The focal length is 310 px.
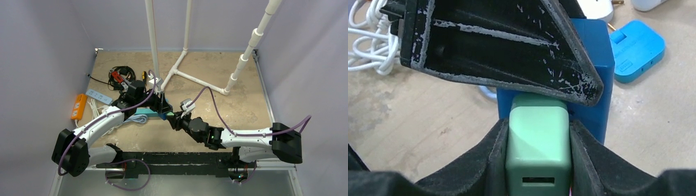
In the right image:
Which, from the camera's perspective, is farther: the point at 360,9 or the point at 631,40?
the point at 360,9

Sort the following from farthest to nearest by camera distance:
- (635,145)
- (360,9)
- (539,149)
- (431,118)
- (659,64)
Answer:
(360,9), (431,118), (659,64), (635,145), (539,149)

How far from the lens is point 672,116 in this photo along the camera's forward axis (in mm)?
285

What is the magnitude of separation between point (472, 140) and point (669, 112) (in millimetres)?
210

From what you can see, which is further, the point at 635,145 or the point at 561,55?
the point at 635,145

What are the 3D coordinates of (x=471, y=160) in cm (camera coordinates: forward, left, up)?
(9.6, 1.5, -1.9)

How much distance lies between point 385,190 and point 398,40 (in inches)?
16.05

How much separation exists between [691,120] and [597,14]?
157 millimetres

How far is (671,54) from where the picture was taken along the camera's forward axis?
31.4 cm

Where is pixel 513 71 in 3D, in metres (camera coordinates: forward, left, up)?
(0.134, 0.004, 0.012)

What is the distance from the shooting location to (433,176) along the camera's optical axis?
8.6 centimetres

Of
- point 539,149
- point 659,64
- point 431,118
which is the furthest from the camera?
point 431,118

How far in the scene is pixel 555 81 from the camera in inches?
5.22

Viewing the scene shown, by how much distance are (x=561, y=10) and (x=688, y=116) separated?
221 mm

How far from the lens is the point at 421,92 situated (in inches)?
16.33

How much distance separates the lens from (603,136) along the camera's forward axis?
6.41 inches

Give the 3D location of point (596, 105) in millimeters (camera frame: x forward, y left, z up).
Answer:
(145, -36, -4)

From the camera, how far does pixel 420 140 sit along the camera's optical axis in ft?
1.245

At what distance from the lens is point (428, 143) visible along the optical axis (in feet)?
1.225

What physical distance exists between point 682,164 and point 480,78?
0.218 metres

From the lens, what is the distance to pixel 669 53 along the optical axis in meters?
0.314

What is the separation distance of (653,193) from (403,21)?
0.108m

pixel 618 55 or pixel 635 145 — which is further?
pixel 618 55
